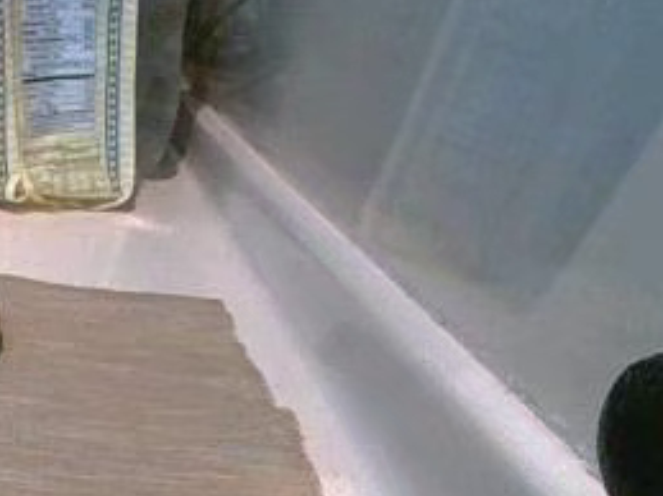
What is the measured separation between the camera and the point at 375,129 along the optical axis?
0.301 m

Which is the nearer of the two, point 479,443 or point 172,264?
point 479,443

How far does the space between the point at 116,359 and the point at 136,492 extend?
71mm

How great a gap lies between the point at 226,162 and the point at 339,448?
0.274m

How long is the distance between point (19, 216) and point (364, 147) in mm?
166

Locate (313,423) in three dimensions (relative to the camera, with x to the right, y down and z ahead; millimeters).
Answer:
(-5, 41, 241)

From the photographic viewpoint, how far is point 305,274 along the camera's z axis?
0.309 meters

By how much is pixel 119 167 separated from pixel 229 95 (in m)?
0.117

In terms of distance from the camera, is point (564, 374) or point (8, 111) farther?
point (8, 111)

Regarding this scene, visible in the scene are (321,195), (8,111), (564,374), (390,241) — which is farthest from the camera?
(8,111)

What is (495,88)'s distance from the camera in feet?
0.733

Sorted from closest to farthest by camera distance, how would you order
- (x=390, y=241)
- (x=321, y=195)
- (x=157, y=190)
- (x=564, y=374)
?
1. (x=564, y=374)
2. (x=390, y=241)
3. (x=321, y=195)
4. (x=157, y=190)

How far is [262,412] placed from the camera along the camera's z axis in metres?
0.247

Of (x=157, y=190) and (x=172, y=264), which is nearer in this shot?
(x=172, y=264)

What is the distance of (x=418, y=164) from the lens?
0.861 feet

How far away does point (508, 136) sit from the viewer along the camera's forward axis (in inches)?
8.44

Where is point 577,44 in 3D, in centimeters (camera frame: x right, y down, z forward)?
(4.3, -3.6, 19.2)

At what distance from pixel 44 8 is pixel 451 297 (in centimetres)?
24.8

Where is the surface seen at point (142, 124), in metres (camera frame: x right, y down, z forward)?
(-0.093, -0.060, 0.504)

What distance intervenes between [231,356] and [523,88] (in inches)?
4.46

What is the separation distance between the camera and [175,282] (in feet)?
1.134

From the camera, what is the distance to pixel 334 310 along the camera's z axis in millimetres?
276

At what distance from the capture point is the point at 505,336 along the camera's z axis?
201 millimetres
